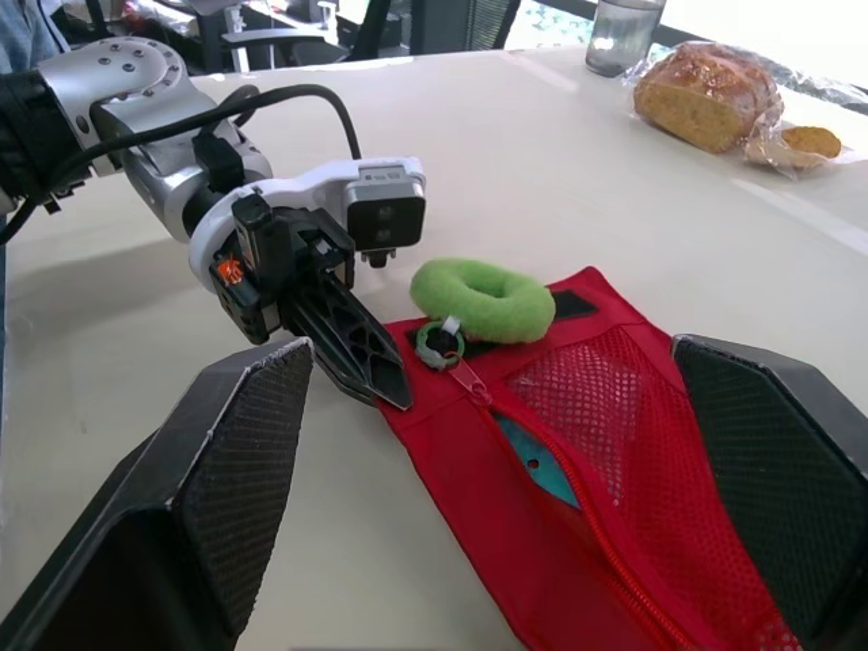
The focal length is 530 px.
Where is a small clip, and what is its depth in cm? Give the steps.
Position in the image: (442, 342)
Opposite edges: (415, 351), (462, 339)
Apparent size = √((462 − 415)² + (351 − 339)²) = 49 px
Real size ≈ 2.4 cm
Distance = focal length × real size / apparent size = 530 × 2.4 / 49 = 26.0 cm
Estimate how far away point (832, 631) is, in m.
0.06
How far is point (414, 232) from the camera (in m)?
0.27
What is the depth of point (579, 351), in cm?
28.2
